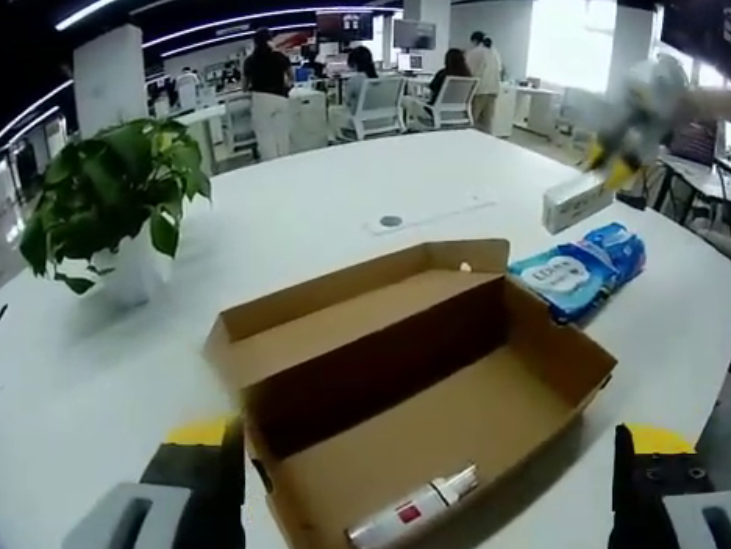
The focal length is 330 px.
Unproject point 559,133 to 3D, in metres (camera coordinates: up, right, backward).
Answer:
(1.910, 2.503, -3.531)

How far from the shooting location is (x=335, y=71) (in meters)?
2.747

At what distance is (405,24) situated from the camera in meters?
2.719

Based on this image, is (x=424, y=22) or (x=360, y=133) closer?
(x=360, y=133)

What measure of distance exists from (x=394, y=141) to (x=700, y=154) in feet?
3.796

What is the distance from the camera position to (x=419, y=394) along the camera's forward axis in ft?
1.042

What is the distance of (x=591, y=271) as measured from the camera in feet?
1.254

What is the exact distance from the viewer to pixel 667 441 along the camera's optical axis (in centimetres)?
5.5

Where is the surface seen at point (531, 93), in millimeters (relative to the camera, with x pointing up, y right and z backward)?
(2412, 2064, -3433)

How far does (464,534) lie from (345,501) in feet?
0.340

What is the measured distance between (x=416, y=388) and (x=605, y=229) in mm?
420

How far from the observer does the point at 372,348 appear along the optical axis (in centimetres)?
28.4

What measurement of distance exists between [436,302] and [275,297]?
0.198m

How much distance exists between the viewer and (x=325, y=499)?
238mm

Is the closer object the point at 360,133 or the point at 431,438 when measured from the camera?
the point at 431,438

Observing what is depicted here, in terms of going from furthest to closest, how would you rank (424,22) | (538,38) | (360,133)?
1. (538,38)
2. (424,22)
3. (360,133)

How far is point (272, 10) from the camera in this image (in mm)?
4365

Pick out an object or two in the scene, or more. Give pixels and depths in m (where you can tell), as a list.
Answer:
- potted plant (111, 202)
- white table (308, 202): 0.709 m
- cardboard shoe box (431, 405): 0.306 m
- small white tube (411, 510): 0.201 m
- lid (345, 312)
